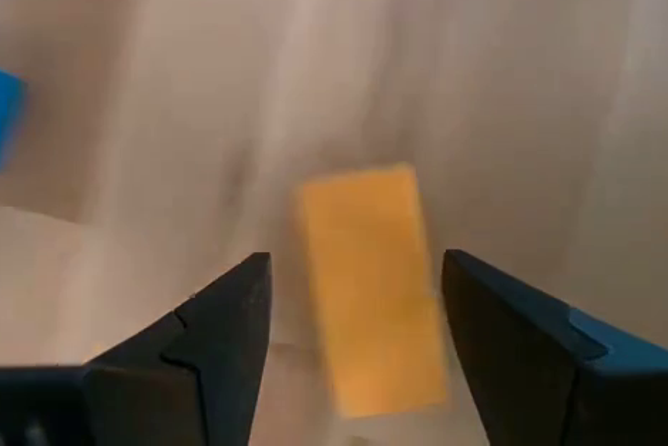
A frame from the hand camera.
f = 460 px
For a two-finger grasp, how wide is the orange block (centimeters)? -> Just about 3.0 cm.
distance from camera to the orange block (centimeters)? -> 11.5 cm or so.
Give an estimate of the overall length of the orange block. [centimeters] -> It measures roughly 6.2 cm.
